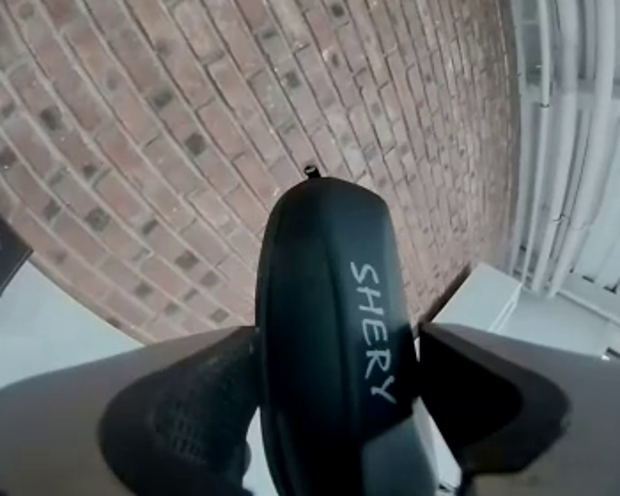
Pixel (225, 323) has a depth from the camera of 0.72 meters.
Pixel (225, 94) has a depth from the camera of 0.44 meters.
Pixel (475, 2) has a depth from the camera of 0.58 meters.
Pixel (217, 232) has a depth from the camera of 0.58 meters.
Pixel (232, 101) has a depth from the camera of 0.46 meters.
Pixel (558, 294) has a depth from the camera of 1.87 meters.
